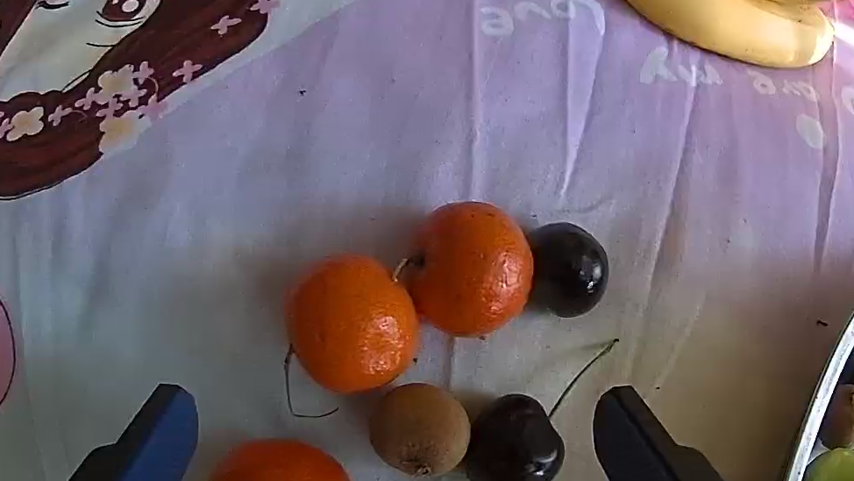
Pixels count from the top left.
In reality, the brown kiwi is 2.6 cm wide.
